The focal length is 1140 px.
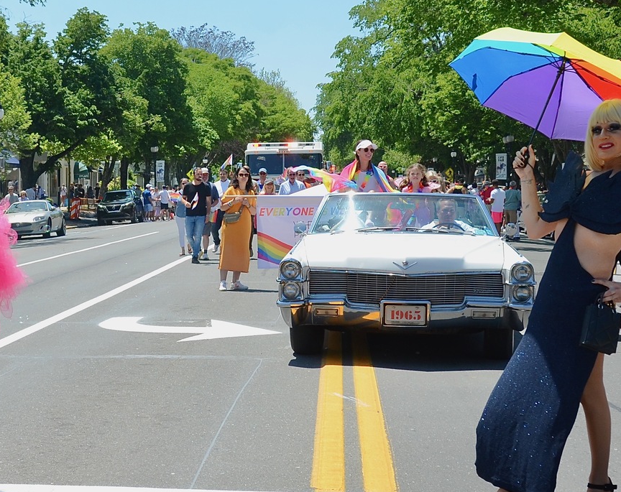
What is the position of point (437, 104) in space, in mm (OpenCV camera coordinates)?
(5350, -5993, 48480)

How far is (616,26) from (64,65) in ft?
103

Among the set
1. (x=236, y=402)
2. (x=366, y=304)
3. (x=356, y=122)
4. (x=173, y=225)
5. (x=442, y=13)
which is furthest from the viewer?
(x=356, y=122)

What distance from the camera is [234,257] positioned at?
54.1ft

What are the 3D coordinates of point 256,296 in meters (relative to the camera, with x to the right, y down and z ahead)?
(-0.76, 0.70, 15.82)

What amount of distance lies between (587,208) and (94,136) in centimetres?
5610

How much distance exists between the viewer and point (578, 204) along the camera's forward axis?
5.10m

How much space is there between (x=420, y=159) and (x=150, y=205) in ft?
65.7

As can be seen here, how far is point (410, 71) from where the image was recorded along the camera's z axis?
5558cm

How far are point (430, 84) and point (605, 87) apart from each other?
44015 mm

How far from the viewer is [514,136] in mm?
51183

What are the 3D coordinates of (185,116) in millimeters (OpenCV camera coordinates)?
(-8413, -8739, 76313)

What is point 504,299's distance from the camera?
9.22m

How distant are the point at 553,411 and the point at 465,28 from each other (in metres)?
29.4

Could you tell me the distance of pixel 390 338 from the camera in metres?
11.1

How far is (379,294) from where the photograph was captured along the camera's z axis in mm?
9251

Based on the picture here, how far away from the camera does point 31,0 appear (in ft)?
138

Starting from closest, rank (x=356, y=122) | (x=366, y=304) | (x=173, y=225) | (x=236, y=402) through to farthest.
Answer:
(x=236, y=402) < (x=366, y=304) < (x=173, y=225) < (x=356, y=122)

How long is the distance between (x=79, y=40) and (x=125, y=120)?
15.6 feet

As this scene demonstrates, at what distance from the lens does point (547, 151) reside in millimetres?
53542

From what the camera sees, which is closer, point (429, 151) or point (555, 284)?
point (555, 284)

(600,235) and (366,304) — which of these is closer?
(600,235)

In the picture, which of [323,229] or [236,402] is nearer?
[236,402]
